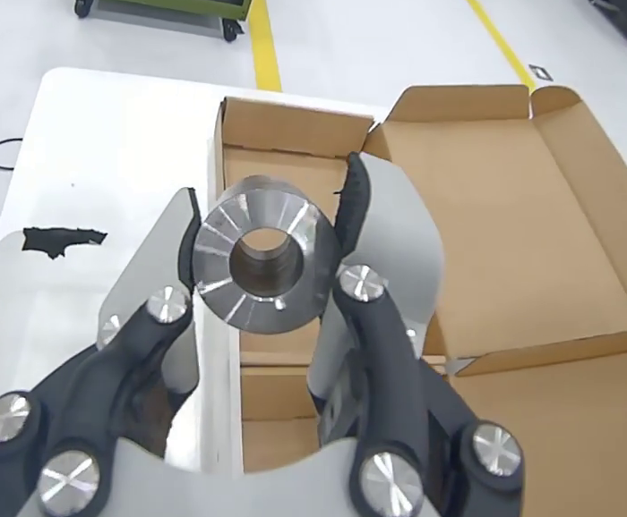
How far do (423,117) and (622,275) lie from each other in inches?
10.98

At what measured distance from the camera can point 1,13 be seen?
1221 millimetres

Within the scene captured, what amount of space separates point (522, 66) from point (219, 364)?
7.996 feet

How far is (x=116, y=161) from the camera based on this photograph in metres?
0.48

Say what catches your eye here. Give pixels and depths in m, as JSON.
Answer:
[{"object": "short metal cylinder", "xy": [263, 199], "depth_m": 0.110}]

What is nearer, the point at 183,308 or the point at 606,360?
the point at 183,308

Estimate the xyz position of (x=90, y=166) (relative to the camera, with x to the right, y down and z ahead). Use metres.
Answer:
(-0.265, -0.106, 0.467)

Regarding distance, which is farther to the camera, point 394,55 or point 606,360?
point 394,55

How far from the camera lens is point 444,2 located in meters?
2.27

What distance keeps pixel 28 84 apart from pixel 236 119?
3.528ft

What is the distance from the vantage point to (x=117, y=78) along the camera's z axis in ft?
1.76

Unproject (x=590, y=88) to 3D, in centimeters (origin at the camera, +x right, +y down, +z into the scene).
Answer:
(153.2, -93.4, 239.8)

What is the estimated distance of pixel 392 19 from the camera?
1983mm

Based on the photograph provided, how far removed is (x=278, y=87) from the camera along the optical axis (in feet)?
4.90

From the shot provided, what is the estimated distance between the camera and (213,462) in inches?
14.16

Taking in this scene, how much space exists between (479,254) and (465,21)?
2.26 metres

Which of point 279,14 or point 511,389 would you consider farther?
point 279,14

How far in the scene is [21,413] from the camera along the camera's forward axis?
6.9 centimetres
